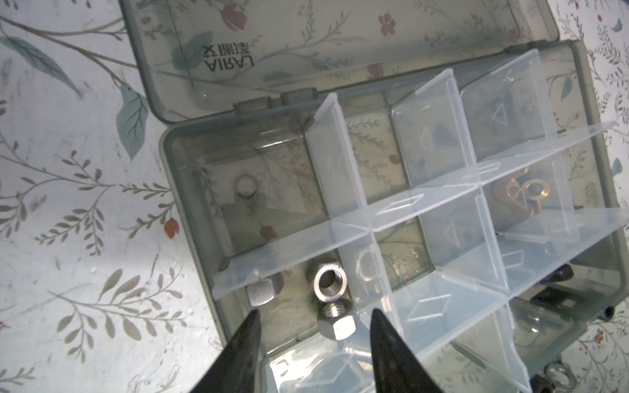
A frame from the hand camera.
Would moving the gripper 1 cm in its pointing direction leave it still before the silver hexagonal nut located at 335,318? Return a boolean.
true

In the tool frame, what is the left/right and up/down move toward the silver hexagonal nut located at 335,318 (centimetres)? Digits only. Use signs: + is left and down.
-1.3, 3.4

